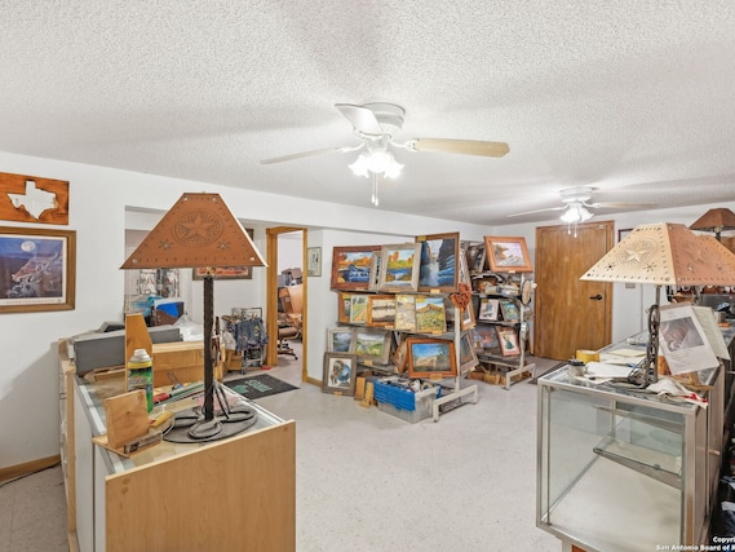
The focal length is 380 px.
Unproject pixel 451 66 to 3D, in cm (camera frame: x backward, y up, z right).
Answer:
(-152, 83, 33)

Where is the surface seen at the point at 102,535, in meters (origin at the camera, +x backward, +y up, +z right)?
(-0.98, -0.69, -0.70)

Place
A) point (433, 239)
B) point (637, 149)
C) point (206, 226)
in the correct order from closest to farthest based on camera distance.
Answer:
point (206, 226) → point (637, 149) → point (433, 239)

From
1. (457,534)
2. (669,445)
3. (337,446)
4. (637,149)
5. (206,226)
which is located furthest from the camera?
(337,446)

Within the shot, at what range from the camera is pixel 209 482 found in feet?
3.44

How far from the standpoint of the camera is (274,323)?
18.8 feet

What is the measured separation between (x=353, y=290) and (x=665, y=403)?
3436 millimetres

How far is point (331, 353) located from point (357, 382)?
439 mm

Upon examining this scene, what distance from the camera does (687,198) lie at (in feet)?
14.2

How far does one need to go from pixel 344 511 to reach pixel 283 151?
230 centimetres

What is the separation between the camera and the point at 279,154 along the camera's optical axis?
103 inches

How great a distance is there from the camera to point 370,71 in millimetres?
1540

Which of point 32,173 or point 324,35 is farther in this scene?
point 32,173

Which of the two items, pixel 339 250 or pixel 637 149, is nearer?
pixel 637 149

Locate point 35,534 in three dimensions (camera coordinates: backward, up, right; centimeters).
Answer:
(-200, -140, -180)

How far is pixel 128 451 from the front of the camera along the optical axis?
998 mm

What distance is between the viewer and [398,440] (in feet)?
10.4

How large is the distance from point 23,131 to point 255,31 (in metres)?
1.80

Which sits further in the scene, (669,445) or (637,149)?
(637,149)

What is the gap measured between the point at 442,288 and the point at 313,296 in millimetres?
1742

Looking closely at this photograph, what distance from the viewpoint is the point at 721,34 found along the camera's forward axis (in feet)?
4.37

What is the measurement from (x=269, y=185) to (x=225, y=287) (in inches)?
113

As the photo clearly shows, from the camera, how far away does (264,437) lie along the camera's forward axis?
3.79ft
